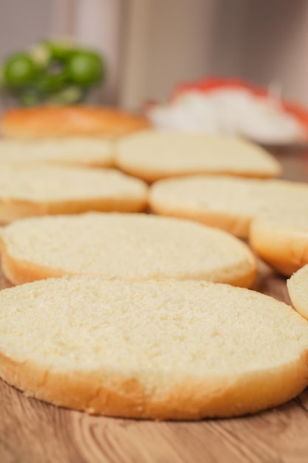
[request] What size is the bread slice at (190, 155) along its longest edge? In cm, please. Write numbers in words.
[reply] eleven centimetres
